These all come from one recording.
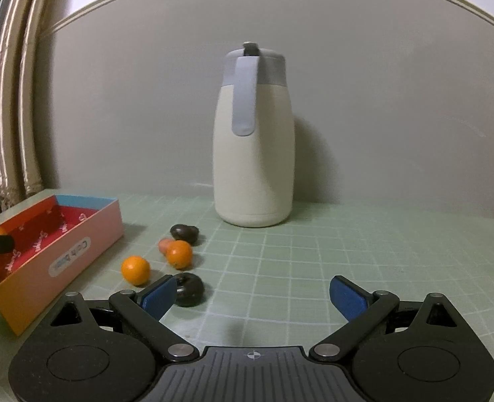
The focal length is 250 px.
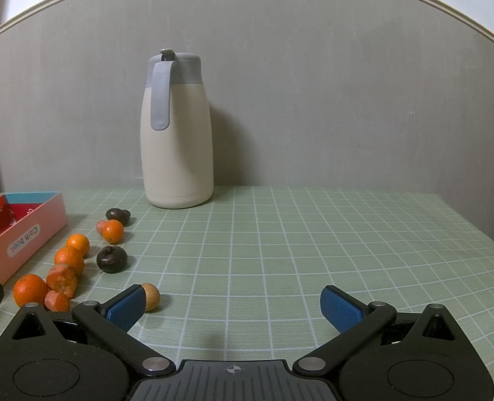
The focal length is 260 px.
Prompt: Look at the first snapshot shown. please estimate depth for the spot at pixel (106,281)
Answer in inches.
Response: 9.7 inches

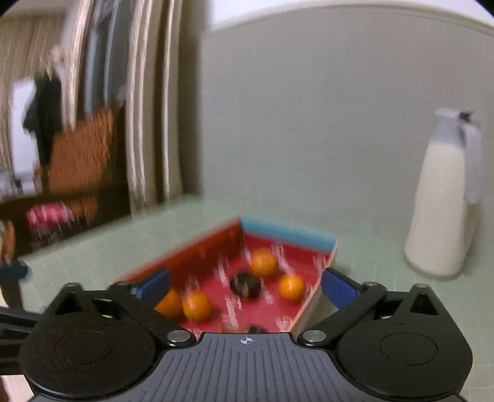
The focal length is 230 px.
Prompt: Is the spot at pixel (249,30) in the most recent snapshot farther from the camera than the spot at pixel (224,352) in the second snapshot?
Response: Yes

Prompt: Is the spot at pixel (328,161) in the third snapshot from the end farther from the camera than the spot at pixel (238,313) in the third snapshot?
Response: Yes

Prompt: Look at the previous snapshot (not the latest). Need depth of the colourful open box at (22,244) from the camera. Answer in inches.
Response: 10.4 inches

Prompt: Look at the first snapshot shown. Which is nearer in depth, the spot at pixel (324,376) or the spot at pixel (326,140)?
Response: The spot at pixel (324,376)

